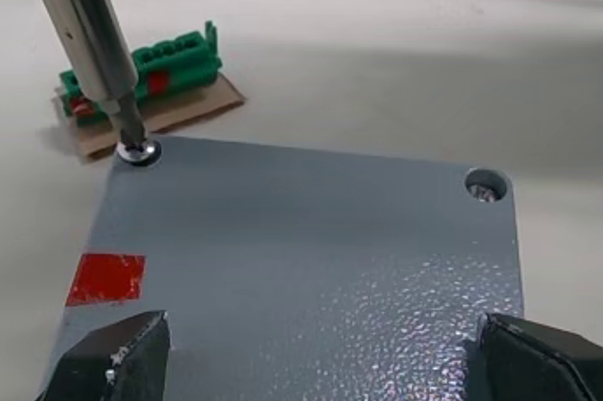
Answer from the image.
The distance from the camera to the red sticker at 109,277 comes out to 111 mm.
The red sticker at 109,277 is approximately 11 mm in width.
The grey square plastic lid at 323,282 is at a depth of 109 mm.
